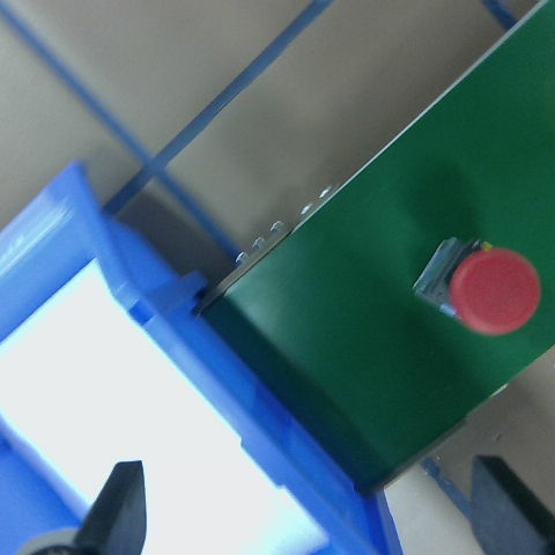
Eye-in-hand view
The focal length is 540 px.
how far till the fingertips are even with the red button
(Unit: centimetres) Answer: 8.2 cm
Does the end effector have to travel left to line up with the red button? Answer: No
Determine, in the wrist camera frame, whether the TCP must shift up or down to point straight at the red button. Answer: Up
